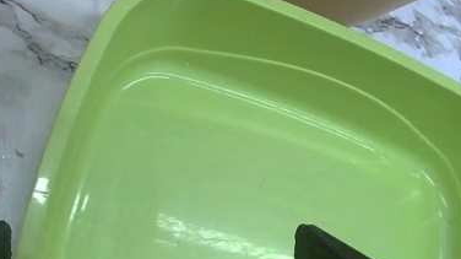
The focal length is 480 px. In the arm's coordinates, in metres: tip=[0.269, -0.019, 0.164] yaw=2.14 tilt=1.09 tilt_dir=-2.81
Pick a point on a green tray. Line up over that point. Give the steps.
Green tray: pixel (227, 118)
Where the gripper would land: (56, 245)
Offset right in the picture ≈ 0.116 m
Offset up in the picture ≈ 0.090 m
Picture right, in the arm's axes = (cos(yaw), sin(yaw)) = (cos(2.14), sin(2.14)) = (-0.539, 0.842)
Picture up, in the arm's axes = (-sin(yaw), cos(yaw)) = (-0.842, -0.539)
Move = offset right × picture right + offset up × picture up = 0.116 × (-0.539, 0.842) + 0.090 × (-0.842, -0.539) = (-0.138, 0.049) m
Goal = tip + move = (0.269, -0.019) + (-0.138, 0.049) = (0.131, 0.030) m
Distance to move = √((-0.138)² + 0.049²) = 0.146 m
Lined up to begin with (within 0.02 m)? 0.146 ≥ 0.02, so no
